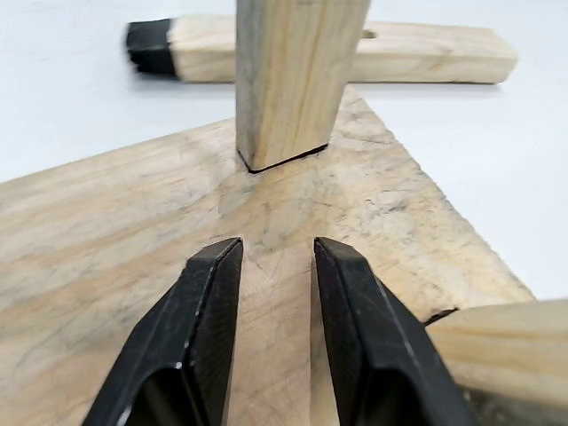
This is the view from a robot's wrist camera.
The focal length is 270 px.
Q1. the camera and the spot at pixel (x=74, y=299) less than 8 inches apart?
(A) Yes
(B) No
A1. (A)

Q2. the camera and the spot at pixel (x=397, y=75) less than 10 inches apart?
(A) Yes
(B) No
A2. (A)

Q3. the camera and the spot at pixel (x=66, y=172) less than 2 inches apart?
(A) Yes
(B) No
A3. (B)

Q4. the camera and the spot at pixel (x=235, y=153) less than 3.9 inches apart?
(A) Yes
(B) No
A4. (B)

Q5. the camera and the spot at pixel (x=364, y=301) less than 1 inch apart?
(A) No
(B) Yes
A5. (A)

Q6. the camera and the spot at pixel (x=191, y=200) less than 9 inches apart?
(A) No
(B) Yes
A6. (B)

